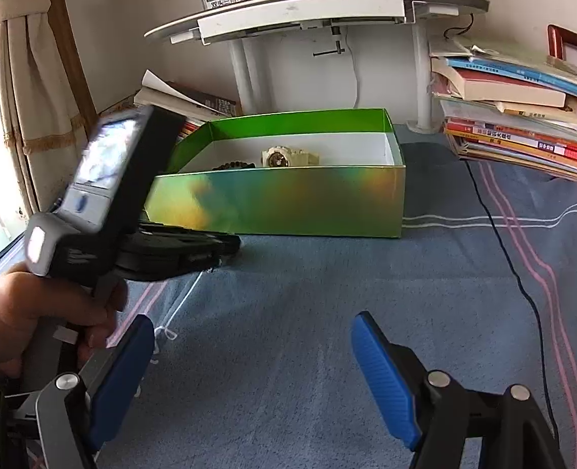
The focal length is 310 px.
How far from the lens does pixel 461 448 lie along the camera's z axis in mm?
49

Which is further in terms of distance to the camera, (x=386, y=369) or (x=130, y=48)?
(x=130, y=48)

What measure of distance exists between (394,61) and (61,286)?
2.063 feet

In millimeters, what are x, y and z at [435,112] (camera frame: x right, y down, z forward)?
(276, -222, 499)

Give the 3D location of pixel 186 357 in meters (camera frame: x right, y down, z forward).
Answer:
(-0.072, 0.088, 0.202)

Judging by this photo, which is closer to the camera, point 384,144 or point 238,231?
point 238,231

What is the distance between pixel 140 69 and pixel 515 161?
2.630 ft

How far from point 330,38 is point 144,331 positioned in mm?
614

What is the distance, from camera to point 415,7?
26.2 cm

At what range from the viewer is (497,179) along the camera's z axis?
1.104 ft

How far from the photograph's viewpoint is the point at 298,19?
0.287m

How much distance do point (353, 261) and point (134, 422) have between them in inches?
8.43

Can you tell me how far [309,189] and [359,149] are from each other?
19.2 centimetres

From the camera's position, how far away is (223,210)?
0.303 metres

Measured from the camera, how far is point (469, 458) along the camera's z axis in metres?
0.117

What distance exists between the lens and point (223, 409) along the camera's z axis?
16.8 cm

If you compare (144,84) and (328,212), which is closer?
(328,212)

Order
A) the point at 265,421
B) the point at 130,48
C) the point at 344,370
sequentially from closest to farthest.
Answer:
the point at 265,421
the point at 344,370
the point at 130,48

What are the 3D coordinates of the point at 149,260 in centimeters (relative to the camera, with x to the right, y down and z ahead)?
(-7.5, 1.4, 15.7)

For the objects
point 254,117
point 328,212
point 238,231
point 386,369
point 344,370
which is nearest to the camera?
point 386,369

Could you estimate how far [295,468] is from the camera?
0.438ft

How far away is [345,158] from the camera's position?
42.4 centimetres

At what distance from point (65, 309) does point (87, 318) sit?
0.016 meters
